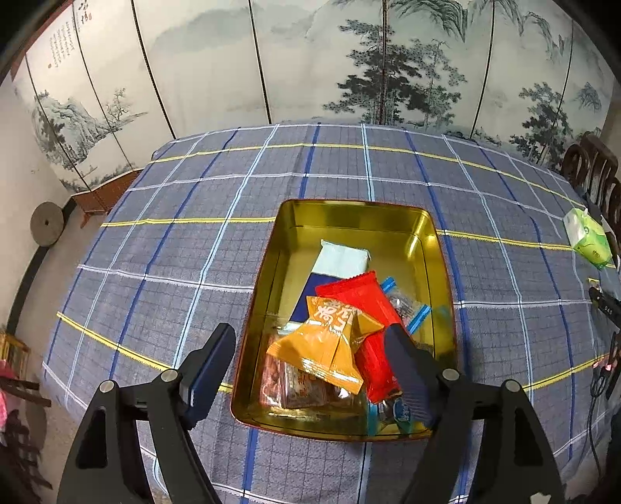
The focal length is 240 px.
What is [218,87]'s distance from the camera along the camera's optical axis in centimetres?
77.1

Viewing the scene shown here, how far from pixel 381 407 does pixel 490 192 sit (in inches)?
16.45

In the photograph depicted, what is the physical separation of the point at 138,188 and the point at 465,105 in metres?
1.245

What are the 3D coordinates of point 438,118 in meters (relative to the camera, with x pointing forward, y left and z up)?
(0.800, -0.572, 0.645)

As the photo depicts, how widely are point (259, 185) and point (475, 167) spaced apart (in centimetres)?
44.1

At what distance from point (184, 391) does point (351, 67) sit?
102.3cm

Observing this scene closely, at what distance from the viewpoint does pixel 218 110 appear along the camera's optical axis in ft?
2.849

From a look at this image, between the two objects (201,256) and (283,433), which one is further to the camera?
(201,256)

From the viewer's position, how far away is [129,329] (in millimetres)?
238

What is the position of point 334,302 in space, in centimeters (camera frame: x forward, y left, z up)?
(16.5, -1.8, -2.7)

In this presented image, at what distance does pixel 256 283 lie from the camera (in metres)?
0.210

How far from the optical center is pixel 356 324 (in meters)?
0.156

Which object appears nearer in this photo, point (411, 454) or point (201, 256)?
point (411, 454)

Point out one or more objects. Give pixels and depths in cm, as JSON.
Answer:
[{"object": "plaid tablecloth", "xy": [175, 272], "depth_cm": 28.5}, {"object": "gold tin", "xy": [349, 214], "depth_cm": 27.6}]

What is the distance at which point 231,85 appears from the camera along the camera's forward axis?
776mm

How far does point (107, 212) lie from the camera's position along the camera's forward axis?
136.8cm

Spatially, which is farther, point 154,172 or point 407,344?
point 154,172

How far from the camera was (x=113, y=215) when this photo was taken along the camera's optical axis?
1.257 ft
